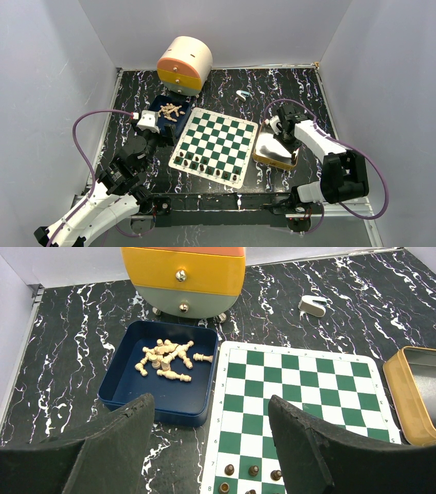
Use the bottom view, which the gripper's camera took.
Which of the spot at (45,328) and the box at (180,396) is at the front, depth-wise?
box at (180,396)
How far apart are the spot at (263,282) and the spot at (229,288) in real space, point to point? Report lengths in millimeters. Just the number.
237
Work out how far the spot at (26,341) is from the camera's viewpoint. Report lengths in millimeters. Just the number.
491
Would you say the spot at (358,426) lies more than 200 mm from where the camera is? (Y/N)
Y
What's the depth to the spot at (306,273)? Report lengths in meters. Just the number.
0.638
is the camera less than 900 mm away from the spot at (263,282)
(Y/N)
Y
